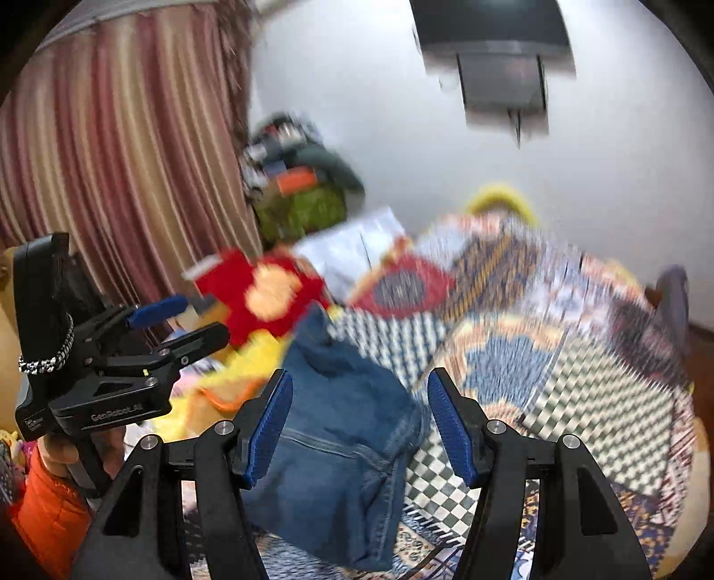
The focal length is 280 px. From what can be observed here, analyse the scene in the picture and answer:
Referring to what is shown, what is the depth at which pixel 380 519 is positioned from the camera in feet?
0.735

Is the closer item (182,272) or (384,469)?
(384,469)

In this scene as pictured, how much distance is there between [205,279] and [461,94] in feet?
4.844

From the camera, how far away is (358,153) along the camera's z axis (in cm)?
153.8

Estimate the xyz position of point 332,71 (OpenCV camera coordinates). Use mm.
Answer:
(-172, -1410, 1249)

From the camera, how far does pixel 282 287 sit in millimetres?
649

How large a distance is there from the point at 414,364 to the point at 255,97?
226.1 cm

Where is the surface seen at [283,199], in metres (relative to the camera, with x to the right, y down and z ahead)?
(-0.440, -0.579, 1.453)

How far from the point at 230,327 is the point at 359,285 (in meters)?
0.320

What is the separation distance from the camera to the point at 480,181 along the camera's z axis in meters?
1.250

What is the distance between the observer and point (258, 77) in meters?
1.493

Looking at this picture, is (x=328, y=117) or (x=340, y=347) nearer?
(x=340, y=347)

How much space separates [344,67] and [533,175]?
4.045ft

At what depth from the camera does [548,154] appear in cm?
94.2

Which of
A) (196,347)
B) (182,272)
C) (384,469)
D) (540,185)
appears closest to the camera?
(196,347)

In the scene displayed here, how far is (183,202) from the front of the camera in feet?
4.456

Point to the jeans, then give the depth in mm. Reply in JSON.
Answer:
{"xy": [339, 446], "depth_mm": 274}

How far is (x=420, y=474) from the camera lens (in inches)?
10.75
